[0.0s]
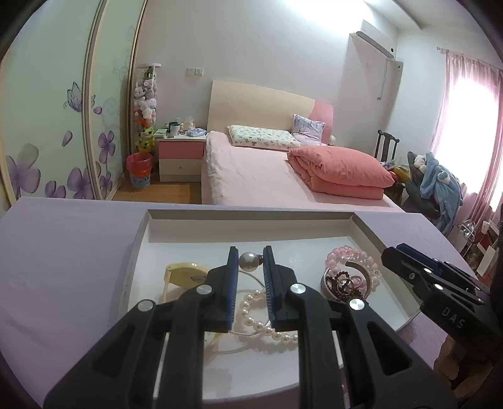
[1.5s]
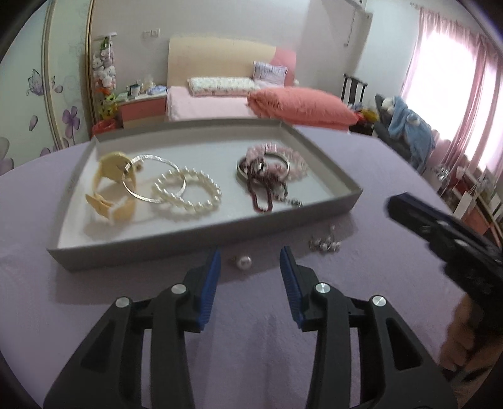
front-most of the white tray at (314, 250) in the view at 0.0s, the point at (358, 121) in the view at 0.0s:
The white tray at (314, 250) in the view at 0.0s
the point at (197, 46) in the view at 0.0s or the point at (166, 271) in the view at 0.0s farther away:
The point at (197, 46) in the view at 0.0s
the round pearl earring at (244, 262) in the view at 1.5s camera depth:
0.15 m
